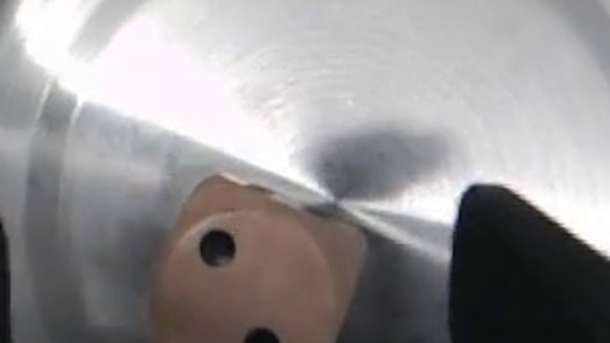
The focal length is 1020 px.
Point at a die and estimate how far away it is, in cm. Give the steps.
Position in the image: (253, 292)
Endpoints: (160, 260), (341, 331)
Size in the image = √((341 - 160)² + (331 - 260)²) = 194 px
Actual size ≈ 2.8 cm
Distance = focal length · actual size / size in the image = 1020 · 2.8 / 194 = 14.7 cm
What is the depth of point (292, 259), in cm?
14.9
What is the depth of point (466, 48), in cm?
17.8
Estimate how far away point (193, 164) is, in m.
0.182
